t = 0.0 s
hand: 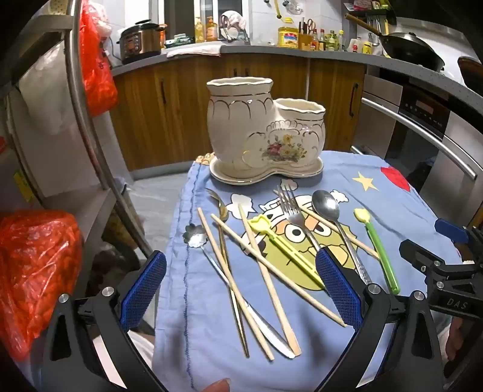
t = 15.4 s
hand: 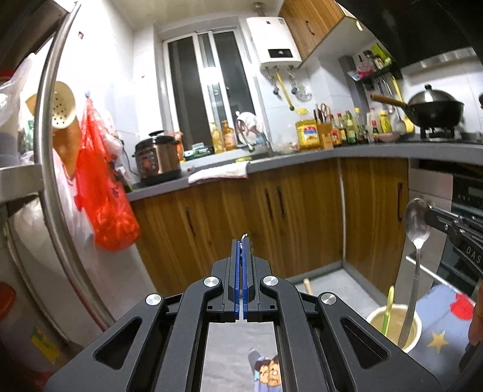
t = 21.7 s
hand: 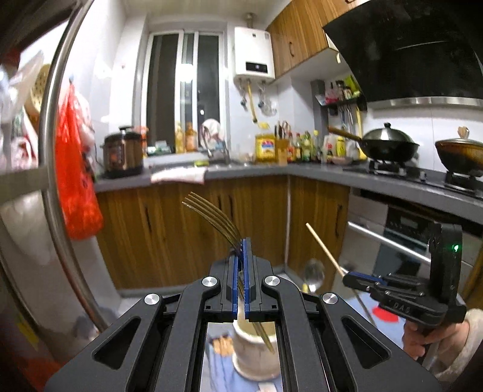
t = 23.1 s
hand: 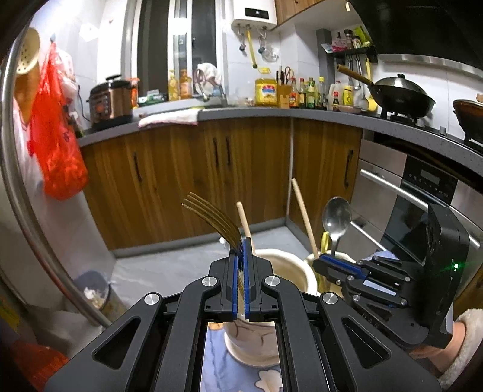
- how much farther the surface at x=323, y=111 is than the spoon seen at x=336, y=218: 44.8 centimeters
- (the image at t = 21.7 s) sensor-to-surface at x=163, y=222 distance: 94.0 centimeters
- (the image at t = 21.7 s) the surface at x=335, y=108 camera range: 121.5 centimeters
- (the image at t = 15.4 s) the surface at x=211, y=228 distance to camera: 92.7 centimeters
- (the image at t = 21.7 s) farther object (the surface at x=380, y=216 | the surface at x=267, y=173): the surface at x=267, y=173
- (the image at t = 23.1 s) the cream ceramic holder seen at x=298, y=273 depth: 16.3 centimeters
